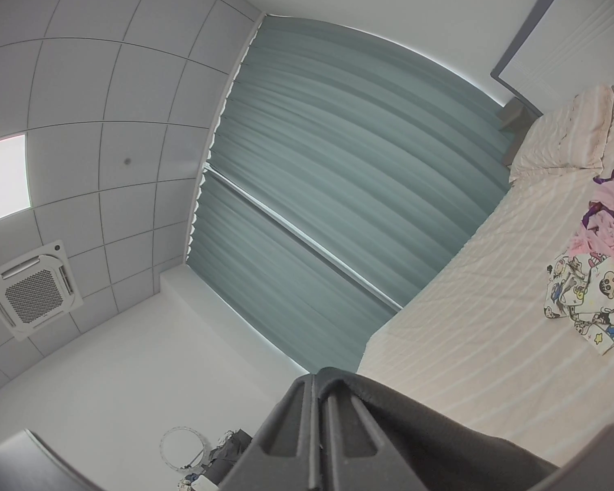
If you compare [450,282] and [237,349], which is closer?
[450,282]

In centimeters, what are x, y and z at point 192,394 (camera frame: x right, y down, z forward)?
(-138.1, 172.2, 195.0)

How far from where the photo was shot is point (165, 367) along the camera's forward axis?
2047mm

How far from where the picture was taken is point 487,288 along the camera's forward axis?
2.143ft

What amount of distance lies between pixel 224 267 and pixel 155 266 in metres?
1.027

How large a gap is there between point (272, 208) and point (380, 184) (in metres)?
1.051

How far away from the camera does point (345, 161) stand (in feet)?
5.379

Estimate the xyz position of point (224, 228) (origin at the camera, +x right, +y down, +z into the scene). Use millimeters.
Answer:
(-986, -214, 2456)

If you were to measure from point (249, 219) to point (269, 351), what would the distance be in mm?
1707

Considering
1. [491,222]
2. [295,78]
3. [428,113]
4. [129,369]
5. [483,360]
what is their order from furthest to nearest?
[129,369], [295,78], [428,113], [491,222], [483,360]

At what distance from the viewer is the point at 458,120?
118.7 cm

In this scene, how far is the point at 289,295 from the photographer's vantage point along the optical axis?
2.285m

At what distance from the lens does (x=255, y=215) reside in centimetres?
219.0

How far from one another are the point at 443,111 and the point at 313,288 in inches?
75.22

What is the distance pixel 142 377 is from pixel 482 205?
3.783 metres

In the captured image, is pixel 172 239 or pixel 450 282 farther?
pixel 172 239

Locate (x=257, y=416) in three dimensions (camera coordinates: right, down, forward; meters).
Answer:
(-0.621, 2.045, 2.021)

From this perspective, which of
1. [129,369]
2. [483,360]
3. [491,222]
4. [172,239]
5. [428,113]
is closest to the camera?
[483,360]

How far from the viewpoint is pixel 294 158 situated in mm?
1825

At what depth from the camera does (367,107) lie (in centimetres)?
144.8

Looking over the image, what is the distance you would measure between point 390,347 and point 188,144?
2611 mm

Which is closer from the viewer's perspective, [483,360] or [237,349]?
[483,360]

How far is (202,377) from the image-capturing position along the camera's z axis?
216.0cm
